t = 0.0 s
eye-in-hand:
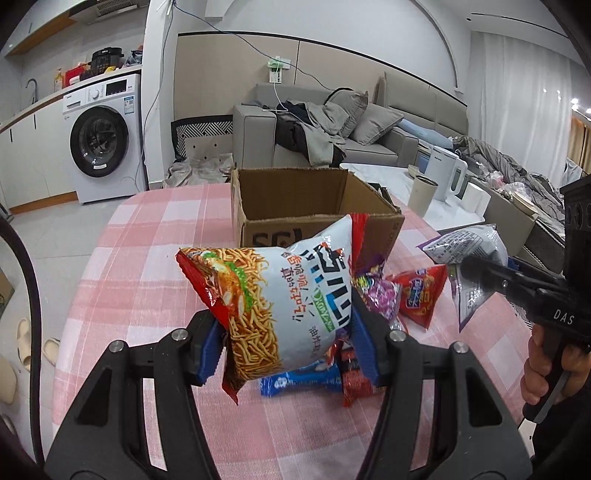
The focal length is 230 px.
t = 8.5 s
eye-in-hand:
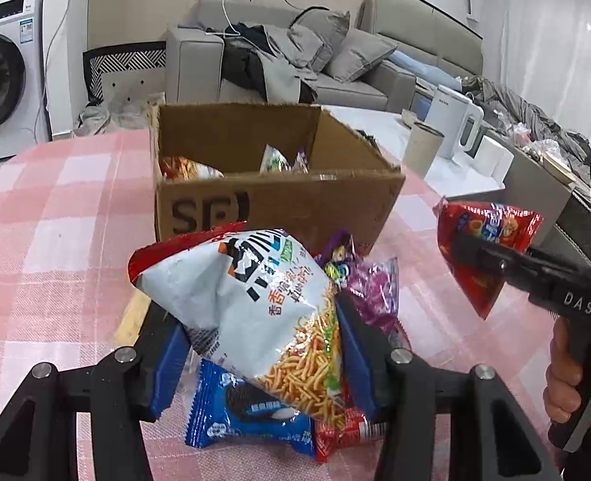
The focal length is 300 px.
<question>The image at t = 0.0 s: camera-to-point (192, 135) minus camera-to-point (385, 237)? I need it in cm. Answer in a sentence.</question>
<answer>The additional distance from the camera to point (192, 135), beyond point (385, 237), is 193.8 cm.</answer>
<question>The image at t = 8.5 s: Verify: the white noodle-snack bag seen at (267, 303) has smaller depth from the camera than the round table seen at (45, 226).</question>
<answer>Yes</answer>
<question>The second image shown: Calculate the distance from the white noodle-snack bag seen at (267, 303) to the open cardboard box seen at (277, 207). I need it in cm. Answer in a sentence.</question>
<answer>A straight line from the white noodle-snack bag seen at (267, 303) to the open cardboard box seen at (277, 207) would be 19.4 cm long.</answer>
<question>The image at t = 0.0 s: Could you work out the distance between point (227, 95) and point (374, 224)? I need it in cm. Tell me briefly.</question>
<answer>Point (227, 95) and point (374, 224) are 249.3 cm apart.</answer>
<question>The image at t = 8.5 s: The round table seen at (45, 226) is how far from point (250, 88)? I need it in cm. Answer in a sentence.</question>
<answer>Point (250, 88) and the round table seen at (45, 226) sit about 155.6 cm from each other.</answer>
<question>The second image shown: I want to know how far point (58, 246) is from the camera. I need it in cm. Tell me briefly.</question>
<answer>The distance from the camera to point (58, 246) is 28.5 cm.</answer>
